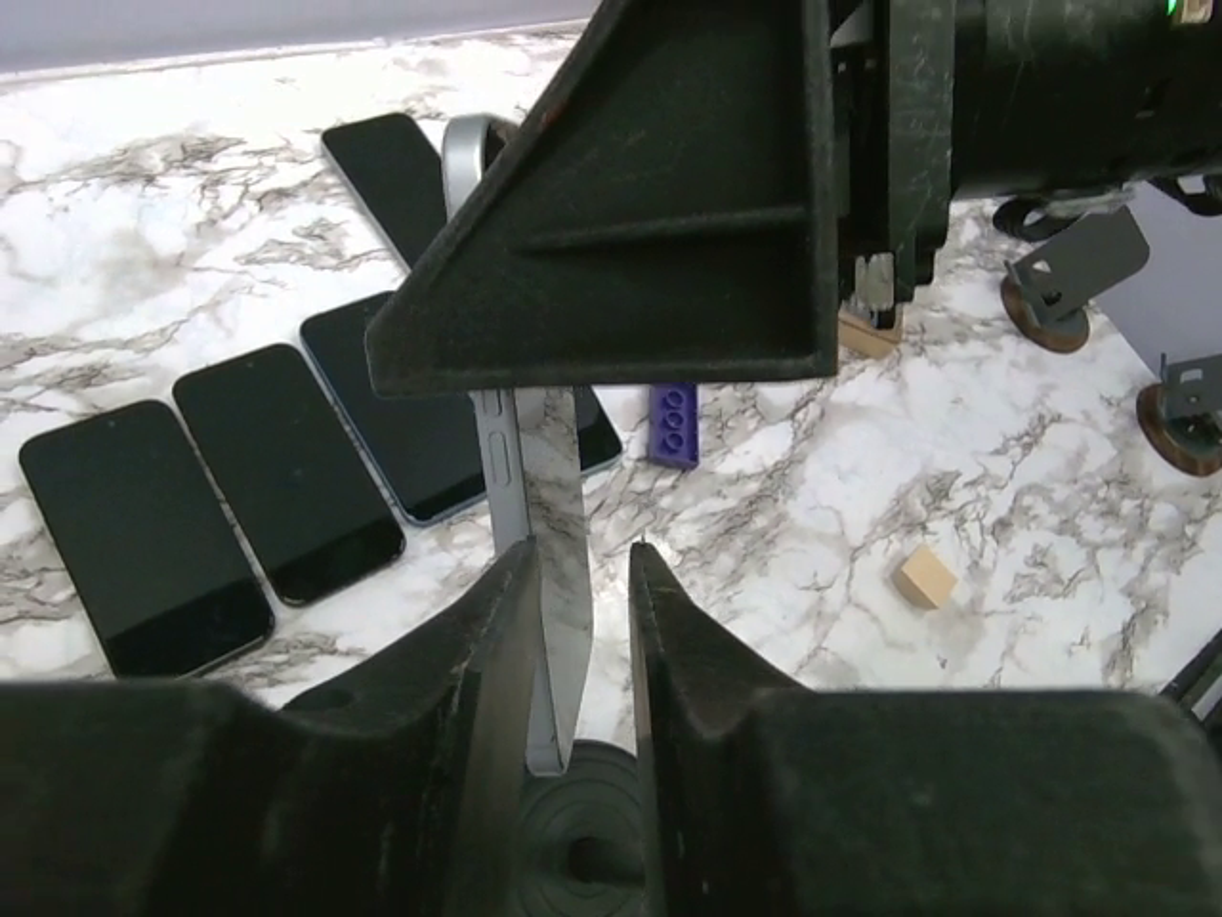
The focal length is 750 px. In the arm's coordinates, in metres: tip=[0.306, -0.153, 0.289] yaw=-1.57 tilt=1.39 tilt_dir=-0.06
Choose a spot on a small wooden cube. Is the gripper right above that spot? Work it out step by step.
Small wooden cube: pixel (923, 581)
Spot straight below the gripper: (559, 594)
Error right in the picture ~ 0.300 m
Error up in the picture ~ 0.115 m
Picture right, in the arm's axes = (cos(yaw), sin(yaw)) = (cos(-1.57), sin(-1.57)) = (0.001, -1.000)
Picture up, in the arm's axes = (-sin(yaw), cos(yaw)) = (1.000, 0.001)
Move = error right * picture right + error up * picture up = 0.300 * (0.001, -1.000) + 0.115 * (1.000, 0.001) = (0.115, -0.300) m
New position = tip + move = (0.306, -0.153) + (0.115, -0.300) = (0.421, -0.453) m
Length of the move = sqrt(0.115**2 + (-0.300)**2) = 0.321 m
Lined up (within 0.02 m)? 0.321 >= 0.02, so no
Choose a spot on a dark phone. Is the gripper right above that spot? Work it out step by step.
Dark phone: pixel (422, 440)
Spot straight below the gripper: (559, 594)
Error right in the picture ~ -0.029 m
Error up in the picture ~ 0.168 m
Picture right, in the arm's axes = (cos(yaw), sin(yaw)) = (cos(-1.57), sin(-1.57)) = (0.001, -1.000)
Picture up, in the arm's axes = (-sin(yaw), cos(yaw)) = (1.000, 0.001)
Move = error right * picture right + error up * picture up = -0.029 * (0.001, -1.000) + 0.168 * (1.000, 0.001) = (0.168, 0.029) m
New position = tip + move = (0.306, -0.153) + (0.168, 0.029) = (0.474, -0.124) m
Length of the move = sqrt(0.168**2 + 0.029**2) = 0.170 m
Lined up (within 0.02 m)? 0.170 >= 0.02, so no
